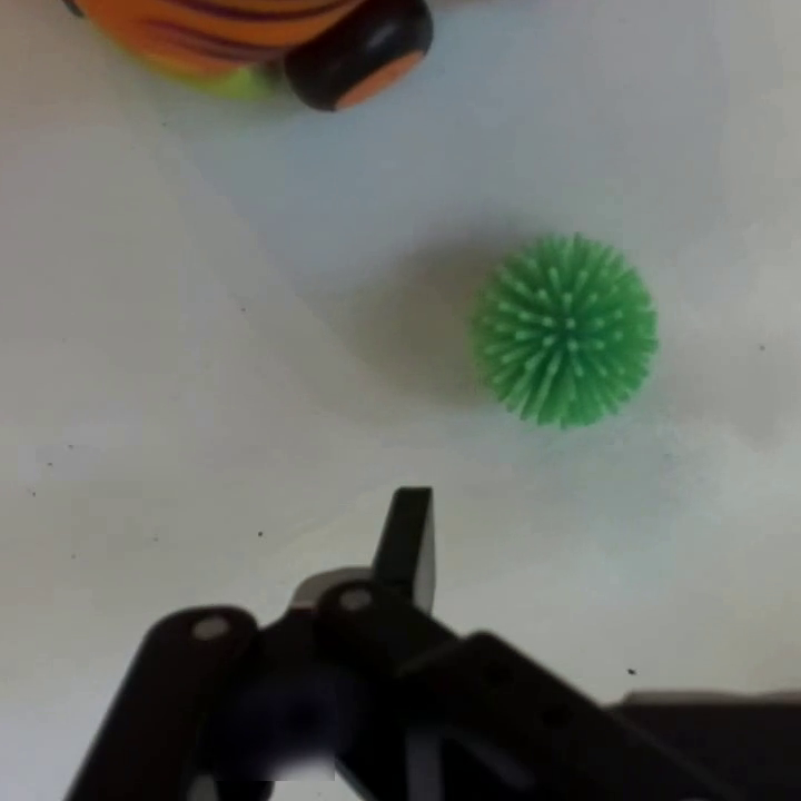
Give me the width of the small spiky ball, please. Use a full sentence.
The small spiky ball measures 3.8 cm across.

What's the distance to the orange car from the camera position? Use a full sentence.
The distance from the camera to the orange car is 14.3 cm.

Give the depth of the small spiky ball relative to the camera. Use a full sentence.
The camera's distance to the small spiky ball comes out to 16.0 cm.

